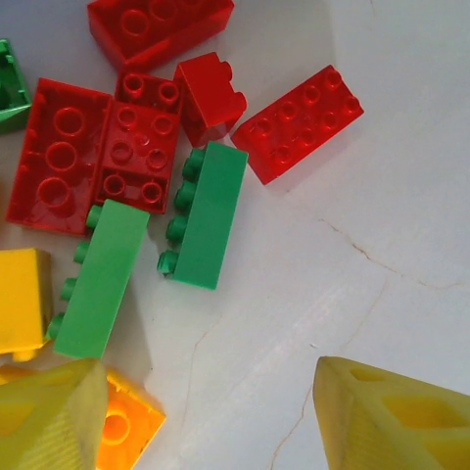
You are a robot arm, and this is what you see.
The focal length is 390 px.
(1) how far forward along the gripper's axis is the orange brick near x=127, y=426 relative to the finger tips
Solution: 1.5 in.
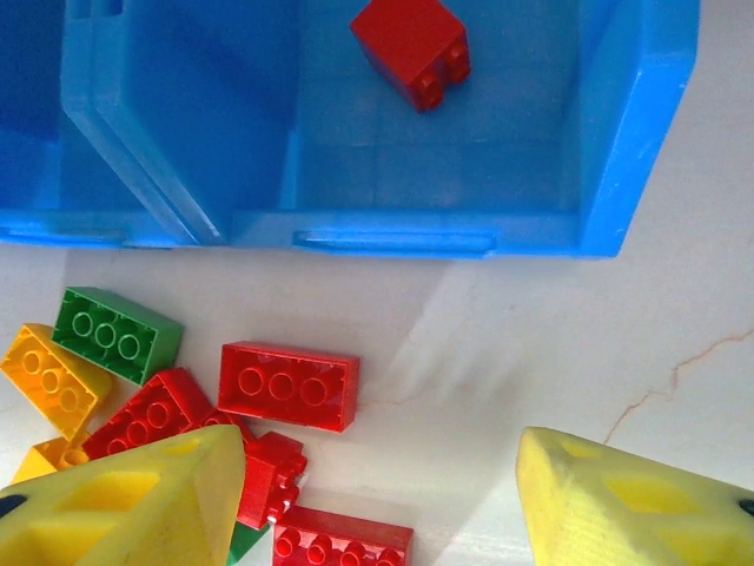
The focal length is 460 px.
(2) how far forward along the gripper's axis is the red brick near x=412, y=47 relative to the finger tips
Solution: 5.5 in.
